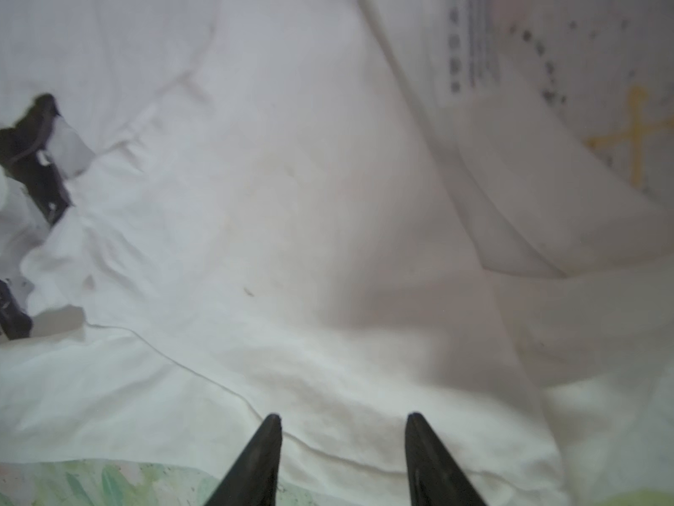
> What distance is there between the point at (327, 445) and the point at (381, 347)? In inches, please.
roughly 2.6 inches
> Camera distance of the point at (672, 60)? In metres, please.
roughly 0.079 metres
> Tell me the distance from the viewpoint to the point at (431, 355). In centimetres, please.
roughly 11.9 centimetres
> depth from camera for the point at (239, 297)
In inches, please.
roughly 5.6 inches
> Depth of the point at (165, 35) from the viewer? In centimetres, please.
roughly 13.2 centimetres
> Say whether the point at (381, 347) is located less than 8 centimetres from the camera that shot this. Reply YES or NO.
NO
